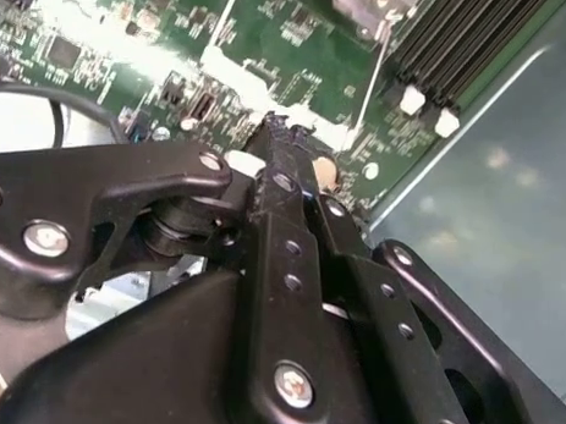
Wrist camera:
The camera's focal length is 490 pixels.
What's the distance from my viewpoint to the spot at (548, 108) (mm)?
190
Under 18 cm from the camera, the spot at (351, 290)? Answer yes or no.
yes
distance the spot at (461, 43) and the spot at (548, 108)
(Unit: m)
0.043
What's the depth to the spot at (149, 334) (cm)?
6.7
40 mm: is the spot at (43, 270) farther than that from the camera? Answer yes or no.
yes
